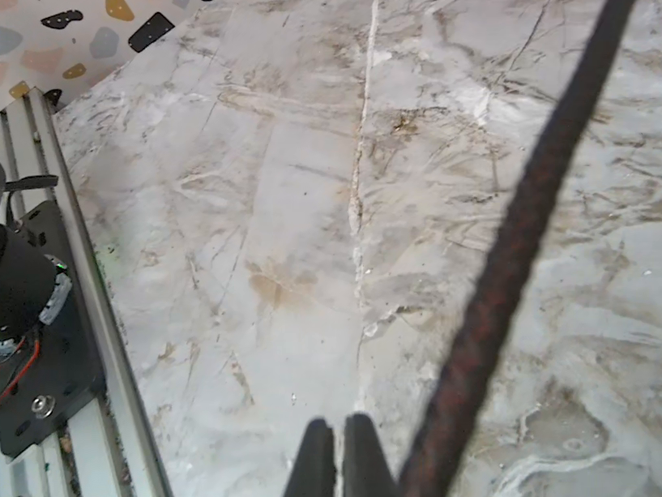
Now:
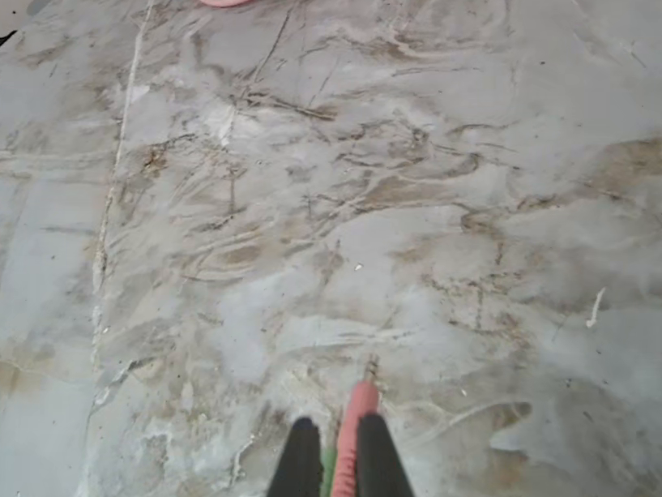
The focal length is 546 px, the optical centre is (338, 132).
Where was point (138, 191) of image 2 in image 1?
[389, 150]
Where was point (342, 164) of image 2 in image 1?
[620, 169]
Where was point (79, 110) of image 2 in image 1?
[317, 63]
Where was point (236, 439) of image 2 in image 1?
[520, 402]
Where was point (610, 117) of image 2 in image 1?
out of view
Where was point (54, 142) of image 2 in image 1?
[295, 88]
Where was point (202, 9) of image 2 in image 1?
out of view
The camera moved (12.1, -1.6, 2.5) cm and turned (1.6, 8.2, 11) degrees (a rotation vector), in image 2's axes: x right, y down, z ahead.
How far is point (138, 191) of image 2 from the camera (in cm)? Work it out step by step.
In image 1: (389, 150)
Lens distortion: small
Without the rotation = (389, 150) rotated by (-1.6, -8.2, -11) degrees = (315, 163)
Parallax in x = 315 - 138 = 177 px
Pixels from centre = 315 - 338 = -23 px
Depth = (focal length * move right - pixels from centre * move ahead) / parallax = (546 * 12.1 - (-23) * 2.5) / 177 = (6606.6 - (-57.5)) / 177 = 6664.1 / 177 = 37.7 cm
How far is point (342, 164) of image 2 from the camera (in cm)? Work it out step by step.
In image 1: (620, 169)
Lens distortion: small
Without the rotation = (620, 169) rotated by (-1.6, -8.2, -11) degrees = (531, 137)
Parallax in x = 531 - 342 = 189 px
Pixels from centre = 531 - 338 = 193 px
Depth = (focal length * move right - pixels from centre * move ahead) / parallax = (546 * 12.1 - 193 * 2.5) / 189 = (6606.6 - 482.5) / 189 = 6124.1 / 189 = 32.4 cm
